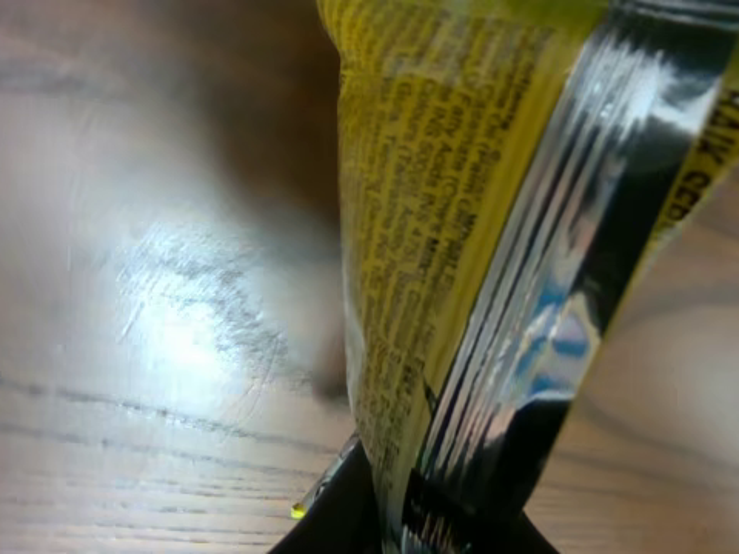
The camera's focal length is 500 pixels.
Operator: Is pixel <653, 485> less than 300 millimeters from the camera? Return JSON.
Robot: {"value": true}
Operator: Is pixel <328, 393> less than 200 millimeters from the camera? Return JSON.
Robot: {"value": true}
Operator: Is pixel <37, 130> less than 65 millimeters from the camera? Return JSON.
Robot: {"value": false}
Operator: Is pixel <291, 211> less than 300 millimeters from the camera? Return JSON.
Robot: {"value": true}
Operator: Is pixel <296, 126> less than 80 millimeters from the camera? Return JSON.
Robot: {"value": false}
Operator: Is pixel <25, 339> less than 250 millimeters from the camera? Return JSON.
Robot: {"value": true}
